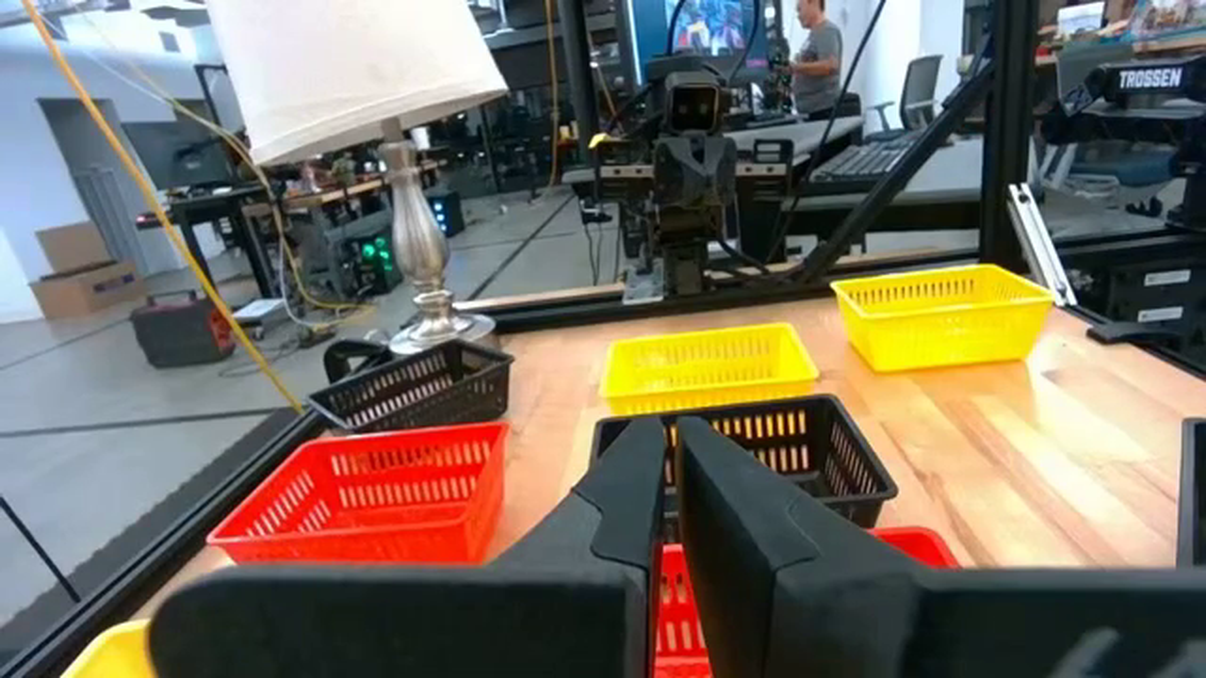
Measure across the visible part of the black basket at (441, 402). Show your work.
True size ≈ 17.0 cm
Edges: (311, 396), (508, 377)
Apparent size = sqrt((508 - 311)^2 + (396 - 377)^2) = 198 px
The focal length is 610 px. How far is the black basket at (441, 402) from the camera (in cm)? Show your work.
Depth = focal length * true size / apparent size = 610 * 17.0 / 198 = 52.4 cm
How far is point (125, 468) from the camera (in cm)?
255.4
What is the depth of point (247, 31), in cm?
50.9
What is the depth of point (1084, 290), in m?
0.713
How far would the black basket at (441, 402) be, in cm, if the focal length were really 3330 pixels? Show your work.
Depth = focal length * true size / apparent size = 3330 * 17.0 / 198 = 285.9 cm
